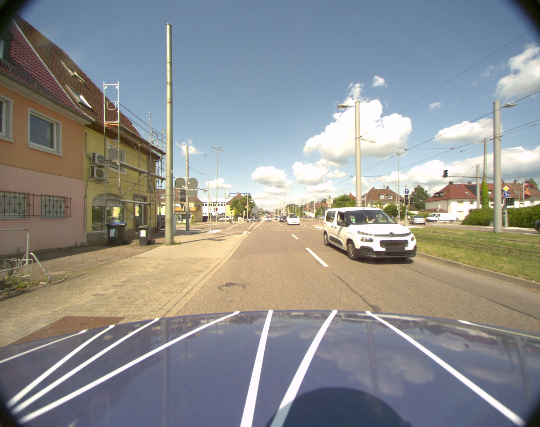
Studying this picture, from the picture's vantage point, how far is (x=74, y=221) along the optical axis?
888cm

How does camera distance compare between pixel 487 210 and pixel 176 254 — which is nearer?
pixel 176 254

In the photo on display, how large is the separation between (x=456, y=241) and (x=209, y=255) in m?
12.4

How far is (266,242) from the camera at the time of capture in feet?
36.9

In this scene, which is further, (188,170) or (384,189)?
(384,189)

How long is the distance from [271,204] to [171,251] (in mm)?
58721

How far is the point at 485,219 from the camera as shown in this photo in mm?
22838

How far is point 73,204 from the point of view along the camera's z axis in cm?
886

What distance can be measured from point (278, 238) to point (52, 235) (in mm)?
10767

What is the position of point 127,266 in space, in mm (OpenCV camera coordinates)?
(-4591, 1614, 6074)

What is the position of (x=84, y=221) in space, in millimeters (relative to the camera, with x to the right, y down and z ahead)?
(-9190, 293, 9333)

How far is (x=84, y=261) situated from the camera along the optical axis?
6406 millimetres

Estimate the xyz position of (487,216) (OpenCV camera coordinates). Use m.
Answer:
(25.88, 0.15, 22.63)

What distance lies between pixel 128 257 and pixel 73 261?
1.53m

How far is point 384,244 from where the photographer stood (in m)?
5.93

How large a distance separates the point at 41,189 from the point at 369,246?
1259 centimetres

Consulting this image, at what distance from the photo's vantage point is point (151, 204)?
47.5 feet

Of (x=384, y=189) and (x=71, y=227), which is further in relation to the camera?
(x=384, y=189)

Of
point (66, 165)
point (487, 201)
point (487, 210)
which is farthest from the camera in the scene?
point (487, 201)

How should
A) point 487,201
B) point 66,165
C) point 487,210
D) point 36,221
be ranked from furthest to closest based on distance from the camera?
point 487,201 > point 487,210 > point 66,165 > point 36,221

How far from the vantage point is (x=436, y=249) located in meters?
7.64

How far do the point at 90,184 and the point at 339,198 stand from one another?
247 ft

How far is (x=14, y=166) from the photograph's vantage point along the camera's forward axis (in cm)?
687
